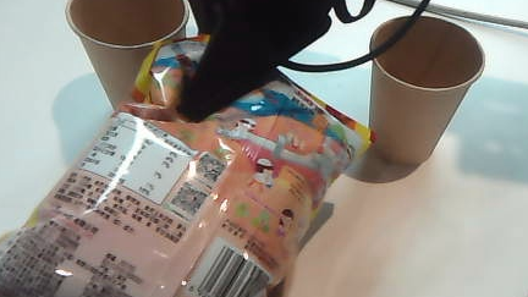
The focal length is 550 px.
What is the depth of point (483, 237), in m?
0.39
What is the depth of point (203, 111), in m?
0.26
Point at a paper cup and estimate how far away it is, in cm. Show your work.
Location: (451, 56)
Opposite edges: (375, 151), (454, 24)
Apparent size = √((454 − 375)² + (151 − 24)²) = 150 px
Real size ≈ 10.6 cm
Distance from the camera = focal length × real size / apparent size = 550 × 10.6 / 150 = 38.9 cm
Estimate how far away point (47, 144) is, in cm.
39.9
